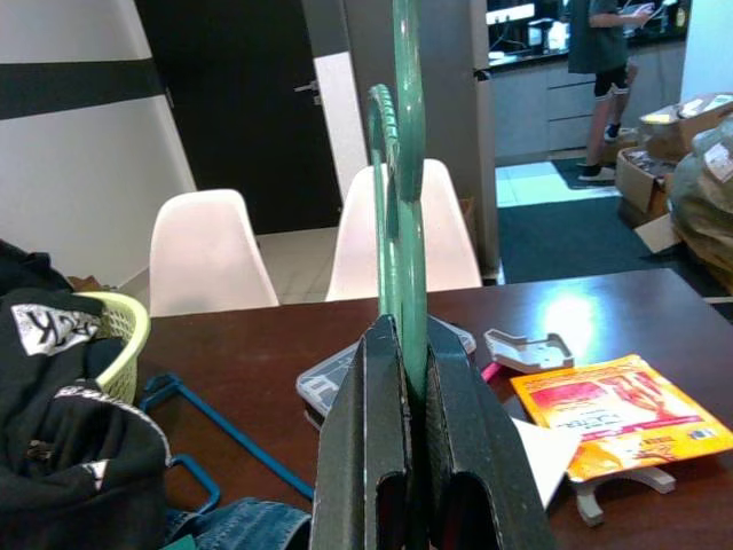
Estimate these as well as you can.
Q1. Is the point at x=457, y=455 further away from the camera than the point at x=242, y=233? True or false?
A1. False.

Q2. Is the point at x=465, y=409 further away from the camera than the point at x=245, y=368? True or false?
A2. False.

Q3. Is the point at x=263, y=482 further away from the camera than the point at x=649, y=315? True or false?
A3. False.

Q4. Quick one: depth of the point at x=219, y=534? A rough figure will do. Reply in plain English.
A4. The depth is 11 in.

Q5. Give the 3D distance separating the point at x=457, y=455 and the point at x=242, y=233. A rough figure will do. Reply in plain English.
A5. roughly 38 in

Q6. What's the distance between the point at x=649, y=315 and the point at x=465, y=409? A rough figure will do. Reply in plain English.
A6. ~21 in

